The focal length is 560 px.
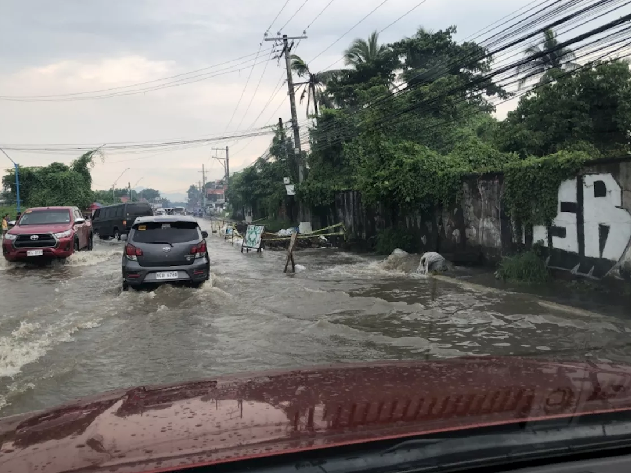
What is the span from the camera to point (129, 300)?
10.2m

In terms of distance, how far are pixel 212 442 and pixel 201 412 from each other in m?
0.45

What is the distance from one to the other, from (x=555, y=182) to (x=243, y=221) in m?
43.4

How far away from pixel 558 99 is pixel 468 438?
65.9ft

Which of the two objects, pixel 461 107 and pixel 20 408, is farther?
pixel 461 107

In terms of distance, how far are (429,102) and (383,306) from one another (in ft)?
36.1

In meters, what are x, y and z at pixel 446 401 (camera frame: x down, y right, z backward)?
(0.67, 0.53, -2.29)

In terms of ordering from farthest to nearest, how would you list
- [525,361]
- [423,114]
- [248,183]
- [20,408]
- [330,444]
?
[248,183]
[423,114]
[20,408]
[525,361]
[330,444]

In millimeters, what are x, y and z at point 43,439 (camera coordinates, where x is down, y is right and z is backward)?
(722, -969, -2022)

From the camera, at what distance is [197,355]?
22.7 ft

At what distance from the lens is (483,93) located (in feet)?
89.7

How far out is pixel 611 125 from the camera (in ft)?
62.0

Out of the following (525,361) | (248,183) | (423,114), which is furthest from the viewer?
(248,183)

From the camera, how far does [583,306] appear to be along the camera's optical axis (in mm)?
9006

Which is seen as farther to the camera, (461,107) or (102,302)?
(461,107)

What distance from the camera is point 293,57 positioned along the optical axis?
30464 mm

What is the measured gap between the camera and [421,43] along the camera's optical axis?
32752 mm

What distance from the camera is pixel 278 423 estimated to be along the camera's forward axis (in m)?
2.01

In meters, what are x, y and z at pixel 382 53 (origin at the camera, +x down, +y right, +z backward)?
(-11.20, 4.08, -33.99)

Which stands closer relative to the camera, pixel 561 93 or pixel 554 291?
pixel 554 291

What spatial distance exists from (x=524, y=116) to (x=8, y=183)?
38.6 metres

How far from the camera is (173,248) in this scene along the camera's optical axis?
1067 cm

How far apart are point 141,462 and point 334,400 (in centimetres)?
94
